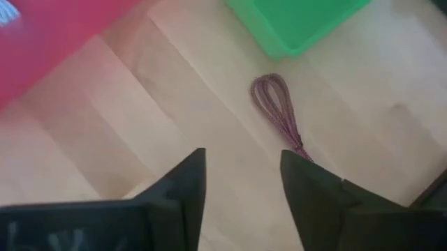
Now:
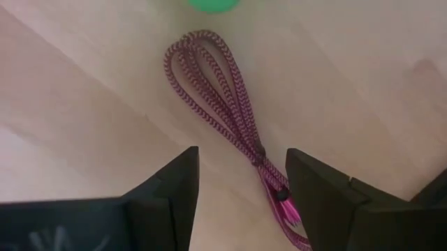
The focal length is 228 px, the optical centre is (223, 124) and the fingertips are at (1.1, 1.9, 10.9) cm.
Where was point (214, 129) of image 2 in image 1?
[274, 126]
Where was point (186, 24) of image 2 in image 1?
[265, 69]
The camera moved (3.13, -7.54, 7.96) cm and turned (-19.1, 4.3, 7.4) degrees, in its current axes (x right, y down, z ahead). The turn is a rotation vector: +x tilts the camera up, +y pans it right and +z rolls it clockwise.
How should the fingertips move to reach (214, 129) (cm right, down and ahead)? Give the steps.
Same point in image 1: (274, 126)
Lens distortion: small
Without the rotation = (274, 126) rotated by (19.1, -4.3, -7.4) degrees = (253, 42)
Parallax in y = 42 − 129 = -87 px
Pixels from centre = 42 − 124 = -82 px
Depth = (focal length × move down − pixels from centre × move ahead) ÷ parallax = (228 × (-7.54) − (-82) × 7.96) ÷ (-87) = (-1719.12 − (-652.72)) ÷ (-87) = -1066.4 ÷ (-87) = 12.3 cm
Right of the camera = (x − centre x) × depth ÷ focal length = (214 − 223) × 12.3 ÷ 228 = -0.5 cm
Down from the camera = (y − centre y) × depth ÷ focal length = (129 − 124) × 12.3 ÷ 228 = 0.3 cm
From the fingertips = (right, down, depth) − fingertips = (-0.5, 0.3, 12.3) − (1.1, 1.9, 10.9) = (-1.6, -1.6, 1.4) cm
Would the fingertips close on that exact spot? no
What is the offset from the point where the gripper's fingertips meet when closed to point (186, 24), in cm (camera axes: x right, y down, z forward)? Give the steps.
Same point in image 1: (265, 69)
Lens distortion: small
Without the rotation = (265, 69) rotated by (19.1, -4.3, -7.4) degrees = (239, -26)
Parallax in x = 239 − 186 = 53 px
Pixels from centre = 239 − 223 = 16 px
Depth = (focal length × move right − pixels from centre × move ahead) ÷ parallax = (228 × 3.13 − 16 × 7.96) ÷ 53 = (713.64 − 127.36) ÷ 53 = 586.28 ÷ 53 = 11.1 cm
Right of the camera = (x − centre x) × depth ÷ focal length = (186 − 223) × 11.1 ÷ 228 = -1.8 cm
Down from the camera = (y − centre y) × depth ÷ focal length = (24 − 124) × 11.1 ÷ 228 = -4.9 cm
From the fingertips = (right, down, depth) − fingertips = (-1.8, -4.9, 11.1) − (1.1, 1.9, 10.9) = (-2.9, -6.8, 0.2) cm
Would the fingertips close on that exact spot? no
